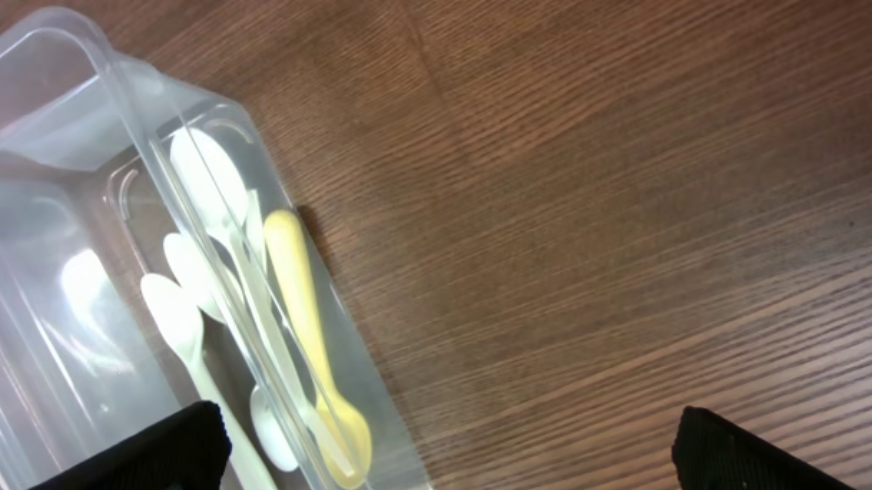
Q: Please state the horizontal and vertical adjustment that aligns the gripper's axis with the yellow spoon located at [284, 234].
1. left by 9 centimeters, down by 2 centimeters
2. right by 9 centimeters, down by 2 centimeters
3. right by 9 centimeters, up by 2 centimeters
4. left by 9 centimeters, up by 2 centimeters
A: 1
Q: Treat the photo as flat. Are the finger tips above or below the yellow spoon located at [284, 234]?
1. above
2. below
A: 2
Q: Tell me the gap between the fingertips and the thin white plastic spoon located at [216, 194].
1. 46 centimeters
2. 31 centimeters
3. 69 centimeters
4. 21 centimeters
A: 4
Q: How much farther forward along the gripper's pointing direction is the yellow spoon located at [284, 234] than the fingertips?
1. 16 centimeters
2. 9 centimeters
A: 1
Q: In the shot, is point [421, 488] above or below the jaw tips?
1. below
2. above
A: 1
